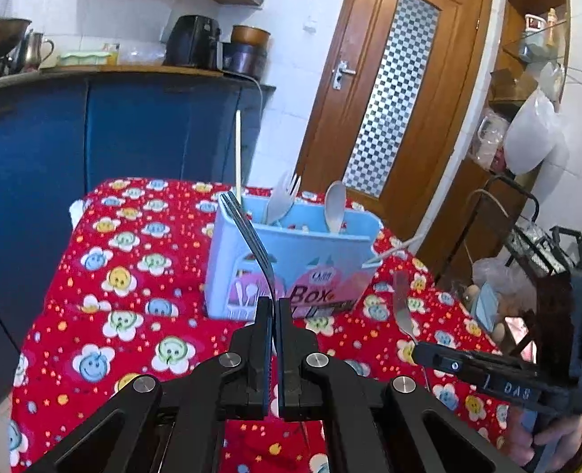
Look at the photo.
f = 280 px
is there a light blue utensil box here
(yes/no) Yes
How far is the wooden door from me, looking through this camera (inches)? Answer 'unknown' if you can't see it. 54.1 inches
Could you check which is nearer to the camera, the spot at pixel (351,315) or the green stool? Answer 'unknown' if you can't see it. unknown
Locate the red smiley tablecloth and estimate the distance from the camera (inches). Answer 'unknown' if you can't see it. (126,321), 8.6 inches
